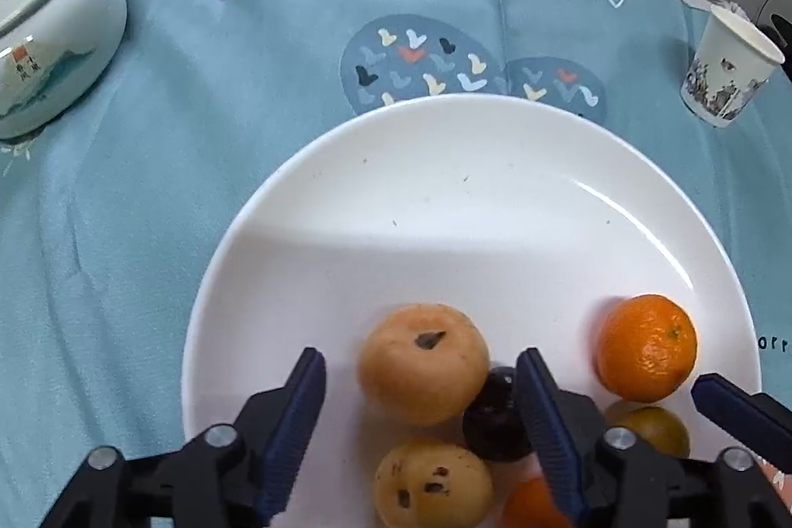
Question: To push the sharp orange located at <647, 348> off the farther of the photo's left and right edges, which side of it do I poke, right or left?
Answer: Right

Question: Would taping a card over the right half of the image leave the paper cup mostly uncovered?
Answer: No

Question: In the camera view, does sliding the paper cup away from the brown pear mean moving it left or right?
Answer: Right

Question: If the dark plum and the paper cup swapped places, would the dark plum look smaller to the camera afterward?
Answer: Yes

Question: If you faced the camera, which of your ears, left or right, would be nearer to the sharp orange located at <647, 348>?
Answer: Left

